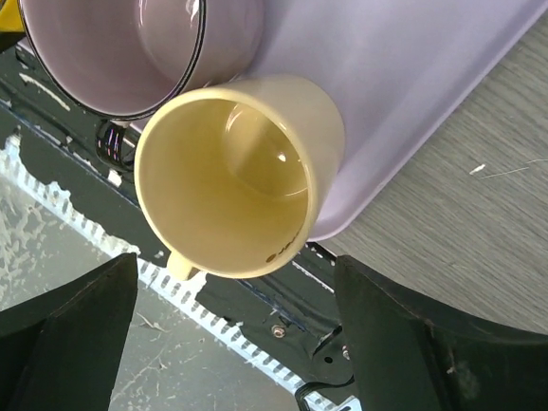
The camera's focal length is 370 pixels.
### How far should the end effector advance along its axis to be level with the cream-yellow cup seen at column 239, row 158 in centimeters? Roughly is fine. Tell me briefly.
Around 10 centimeters forward.

